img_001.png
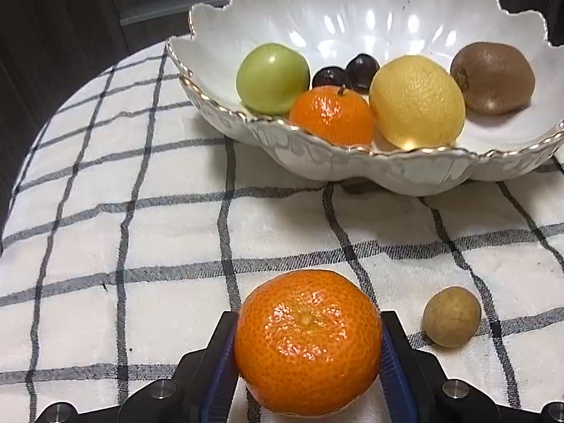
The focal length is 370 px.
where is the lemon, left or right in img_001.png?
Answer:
right
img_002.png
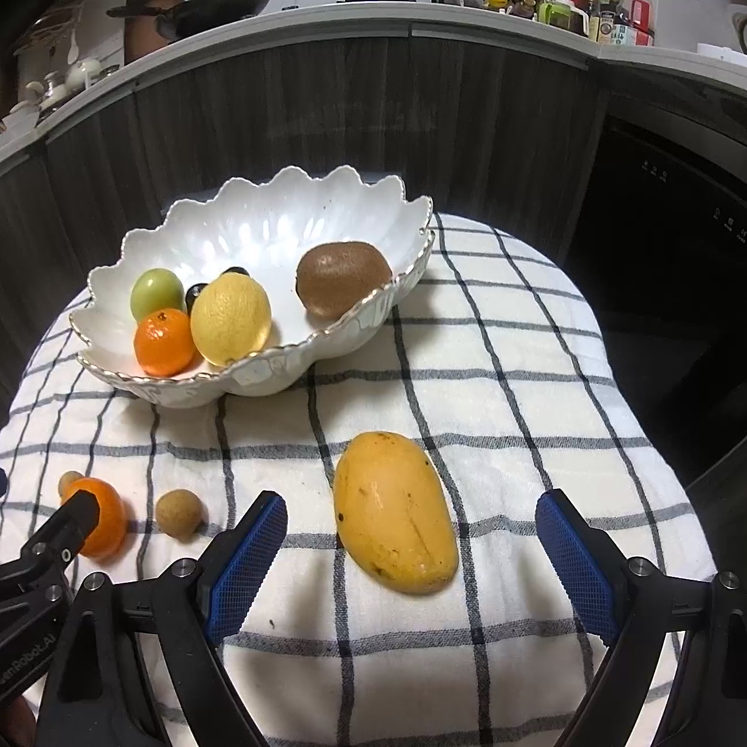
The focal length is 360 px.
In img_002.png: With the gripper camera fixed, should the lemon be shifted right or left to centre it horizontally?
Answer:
right
